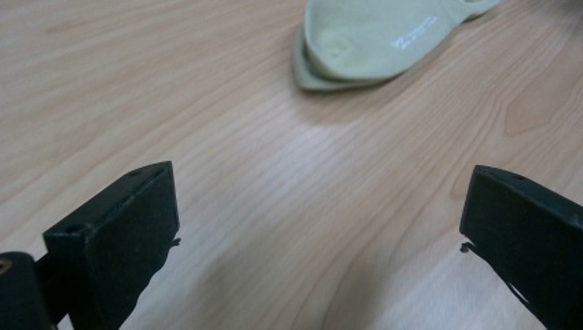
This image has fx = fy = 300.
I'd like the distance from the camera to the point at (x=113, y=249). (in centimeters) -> The depth is 6.1 cm.
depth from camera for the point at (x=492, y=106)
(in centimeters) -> I'd estimate 17.6 cm.
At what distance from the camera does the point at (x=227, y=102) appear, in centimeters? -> Maybe 16.2 cm.
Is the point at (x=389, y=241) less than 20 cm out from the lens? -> yes
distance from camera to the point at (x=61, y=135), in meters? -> The point at (x=61, y=135) sits about 0.143 m away.
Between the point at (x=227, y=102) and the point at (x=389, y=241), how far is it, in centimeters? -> About 10.7 cm, straight-line.
